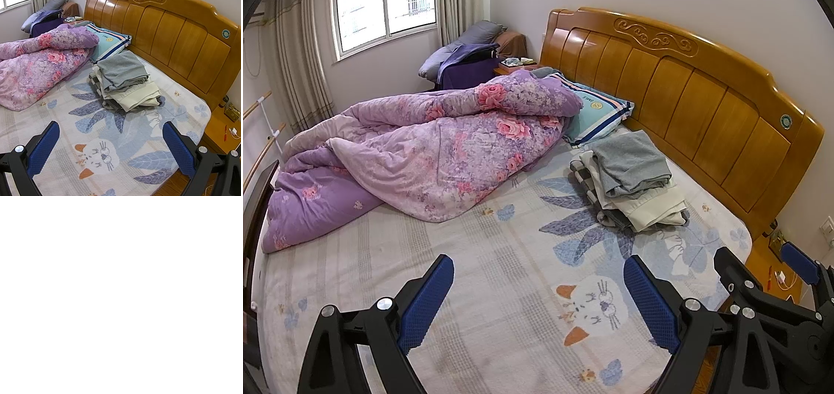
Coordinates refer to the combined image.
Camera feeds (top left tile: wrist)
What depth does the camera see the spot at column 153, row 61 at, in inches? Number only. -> 39.0
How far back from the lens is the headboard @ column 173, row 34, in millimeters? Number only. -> 757
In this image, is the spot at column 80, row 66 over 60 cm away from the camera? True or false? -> true
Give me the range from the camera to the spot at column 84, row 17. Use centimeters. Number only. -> 148.6
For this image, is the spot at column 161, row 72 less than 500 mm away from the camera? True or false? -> false
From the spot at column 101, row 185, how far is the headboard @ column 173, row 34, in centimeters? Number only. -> 96.0
